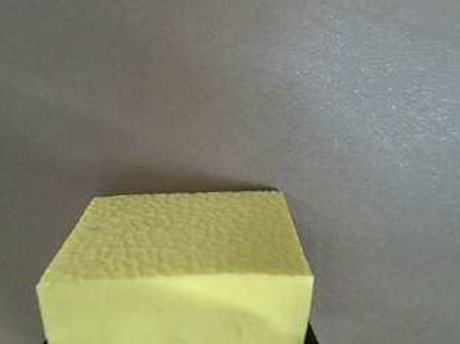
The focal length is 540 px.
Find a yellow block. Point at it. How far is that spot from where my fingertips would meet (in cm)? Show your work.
Where the fingertips would meet: at (186, 319), depth ~ 16.4 cm
Yellow block: at (177, 294), depth ~ 11.7 cm
Forward = object depth - fingertip depth = 11.7 - 16.4 = -4.7 cm
Right of the fingertips ~ 0.1 cm
Down from the fingertips ~ -2.3 cm
Distance = sqrt(forward**2 + right**2 + down**2) = sqrt((-4.7)**2 + 0.1**2 + (-2.3)**2) = 5.2 cm
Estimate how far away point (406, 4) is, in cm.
16.6
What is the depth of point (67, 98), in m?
0.17
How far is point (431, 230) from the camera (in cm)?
17.8
